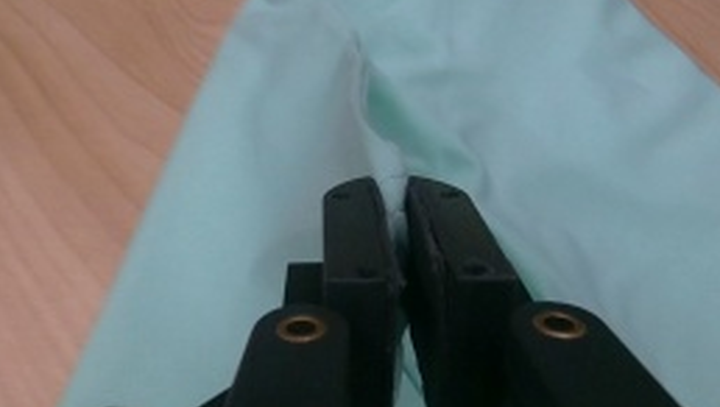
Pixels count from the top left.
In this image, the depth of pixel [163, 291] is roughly 6.4 inches.
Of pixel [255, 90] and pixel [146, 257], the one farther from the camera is pixel [255, 90].
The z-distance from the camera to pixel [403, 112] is 7.2 inches.
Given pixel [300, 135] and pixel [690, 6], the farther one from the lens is pixel [690, 6].
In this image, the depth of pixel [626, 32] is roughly 8.0 inches.
